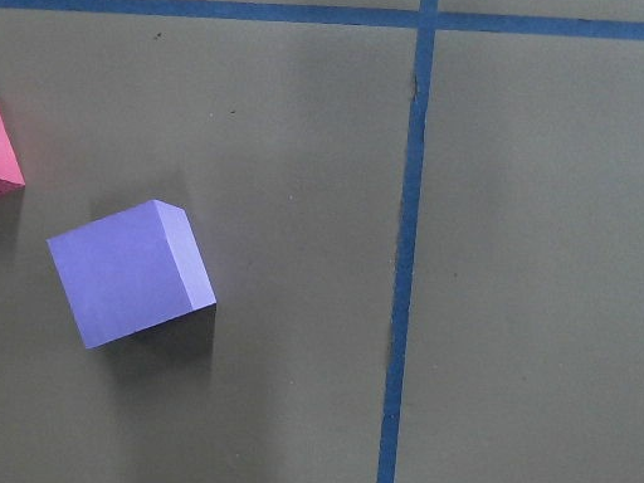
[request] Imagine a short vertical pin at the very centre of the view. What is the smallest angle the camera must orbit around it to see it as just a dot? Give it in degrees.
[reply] 2
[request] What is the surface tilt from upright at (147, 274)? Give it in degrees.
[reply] 89
